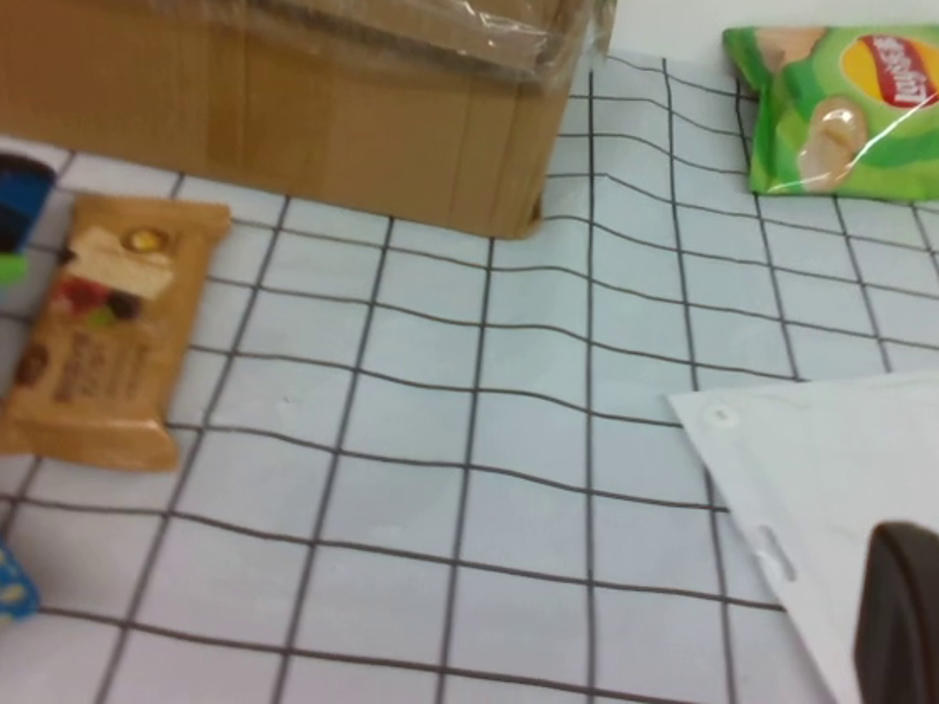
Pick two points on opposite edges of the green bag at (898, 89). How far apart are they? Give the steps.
Actual size: about 9.9 cm
Edge pixels: (898, 27), (900, 199)
Apparent size = sqrt((900 - 898)^2 + (199 - 27)^2) = 172 px
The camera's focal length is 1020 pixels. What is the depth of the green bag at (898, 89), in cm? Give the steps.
Distance = focal length * actual size / apparent size = 1020 * 9.9 / 172 = 58.7 cm
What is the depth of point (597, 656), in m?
0.35
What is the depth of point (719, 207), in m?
0.56
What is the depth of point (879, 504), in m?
0.43
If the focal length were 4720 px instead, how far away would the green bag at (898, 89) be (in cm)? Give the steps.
Distance = focal length * actual size / apparent size = 4720 * 9.9 / 172 = 271.7 cm
